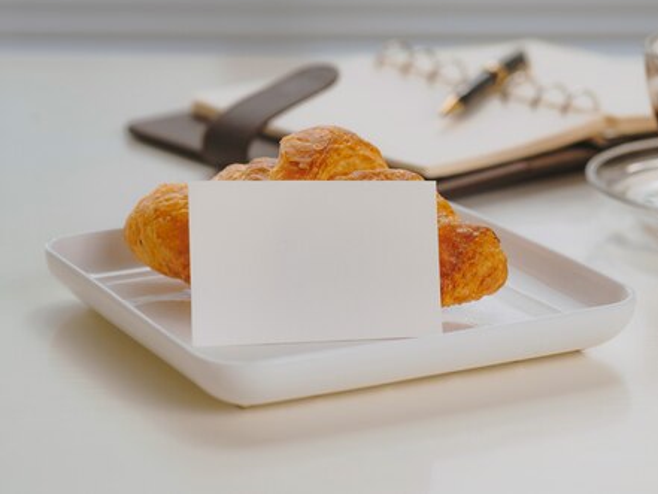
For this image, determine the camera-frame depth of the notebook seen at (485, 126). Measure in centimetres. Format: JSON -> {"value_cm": 117.6}
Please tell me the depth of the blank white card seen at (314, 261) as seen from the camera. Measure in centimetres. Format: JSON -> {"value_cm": 84.2}
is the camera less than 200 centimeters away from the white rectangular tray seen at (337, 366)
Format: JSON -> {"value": true}
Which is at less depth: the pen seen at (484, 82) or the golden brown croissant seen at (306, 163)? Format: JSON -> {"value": "golden brown croissant"}
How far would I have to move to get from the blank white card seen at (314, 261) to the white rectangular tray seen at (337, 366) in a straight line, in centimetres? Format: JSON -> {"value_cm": 4.6}
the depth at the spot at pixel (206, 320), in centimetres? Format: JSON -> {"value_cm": 83.1}
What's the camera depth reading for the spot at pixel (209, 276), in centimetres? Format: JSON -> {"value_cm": 83.6}
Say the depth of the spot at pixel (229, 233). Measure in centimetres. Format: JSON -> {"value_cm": 83.8}
